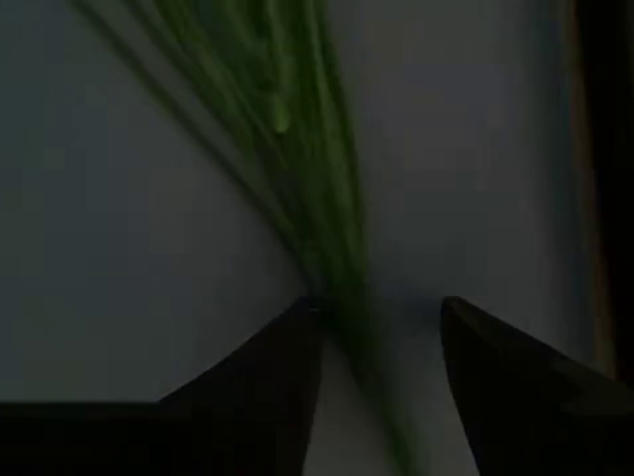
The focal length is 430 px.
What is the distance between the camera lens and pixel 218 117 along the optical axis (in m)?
0.105

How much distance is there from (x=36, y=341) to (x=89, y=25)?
0.249 feet

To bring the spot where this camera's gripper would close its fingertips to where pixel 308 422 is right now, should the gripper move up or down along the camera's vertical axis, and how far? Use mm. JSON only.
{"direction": "down", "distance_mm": 20}

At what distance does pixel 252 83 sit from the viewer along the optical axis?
0.334 ft

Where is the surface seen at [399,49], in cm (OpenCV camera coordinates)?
(2.0, -4.6, 10.4)

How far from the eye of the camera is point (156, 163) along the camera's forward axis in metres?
0.105

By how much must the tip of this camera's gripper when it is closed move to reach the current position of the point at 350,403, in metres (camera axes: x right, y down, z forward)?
(-0.008, 0.023, 0.000)

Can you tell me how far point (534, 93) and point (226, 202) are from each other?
3.20 inches

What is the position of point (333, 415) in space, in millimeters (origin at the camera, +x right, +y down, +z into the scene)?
(4, 45, 108)

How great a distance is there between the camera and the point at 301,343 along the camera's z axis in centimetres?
8.1

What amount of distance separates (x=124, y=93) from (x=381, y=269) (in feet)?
0.243

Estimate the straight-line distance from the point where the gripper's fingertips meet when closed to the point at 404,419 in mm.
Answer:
28

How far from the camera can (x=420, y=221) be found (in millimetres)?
106

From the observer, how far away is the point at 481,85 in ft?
0.344

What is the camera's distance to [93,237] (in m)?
0.106

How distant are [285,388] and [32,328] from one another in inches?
2.85

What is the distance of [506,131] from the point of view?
0.105m

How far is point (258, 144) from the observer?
104 mm

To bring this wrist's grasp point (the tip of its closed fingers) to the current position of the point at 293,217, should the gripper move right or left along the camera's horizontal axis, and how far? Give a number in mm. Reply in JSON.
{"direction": "left", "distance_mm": 23}

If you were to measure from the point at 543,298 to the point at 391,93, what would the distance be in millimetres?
65

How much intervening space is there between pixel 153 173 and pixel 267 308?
1.66 inches

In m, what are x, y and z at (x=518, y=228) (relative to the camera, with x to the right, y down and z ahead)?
(0.051, -0.003, 0.107)
